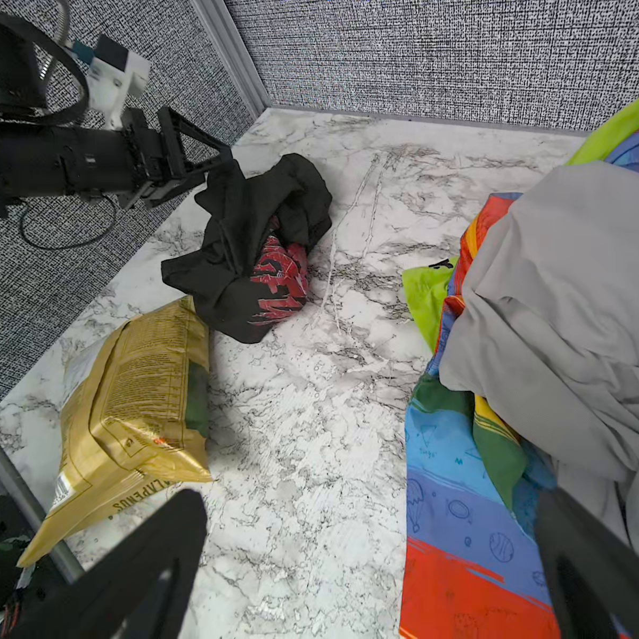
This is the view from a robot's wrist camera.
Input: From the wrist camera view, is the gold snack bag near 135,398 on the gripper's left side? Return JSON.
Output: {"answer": true}
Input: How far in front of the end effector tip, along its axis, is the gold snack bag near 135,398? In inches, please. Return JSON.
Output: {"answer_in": 8.5}
